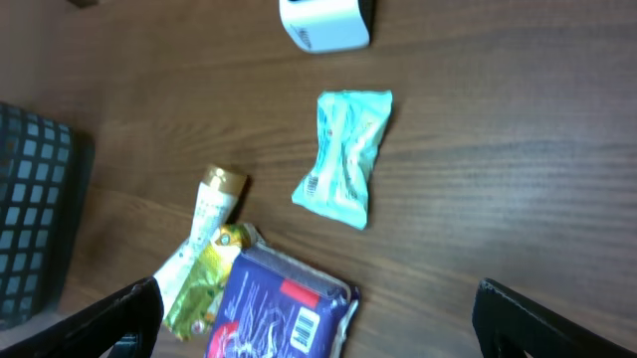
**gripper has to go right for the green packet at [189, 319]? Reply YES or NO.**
NO

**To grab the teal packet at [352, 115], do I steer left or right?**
Pretty sure it's right.

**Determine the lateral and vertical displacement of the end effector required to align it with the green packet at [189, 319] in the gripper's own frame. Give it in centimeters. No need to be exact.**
It's 14 centimeters left and 21 centimeters down.

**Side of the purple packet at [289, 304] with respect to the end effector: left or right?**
left

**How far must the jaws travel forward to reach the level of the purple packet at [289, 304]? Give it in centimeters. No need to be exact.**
I'd say 14 centimeters.

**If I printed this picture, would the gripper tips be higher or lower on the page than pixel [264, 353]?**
In the picture, the gripper tips appear higher than pixel [264, 353].

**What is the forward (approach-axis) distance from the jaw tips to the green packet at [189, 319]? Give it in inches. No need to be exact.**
7 inches ahead.

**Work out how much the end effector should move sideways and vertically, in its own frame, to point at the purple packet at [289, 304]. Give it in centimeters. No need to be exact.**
It's 2 centimeters left and 15 centimeters down.

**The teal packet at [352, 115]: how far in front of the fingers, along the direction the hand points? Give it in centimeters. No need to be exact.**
Approximately 24 centimeters.

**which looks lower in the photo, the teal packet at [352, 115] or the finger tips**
The finger tips are lower in the photo.

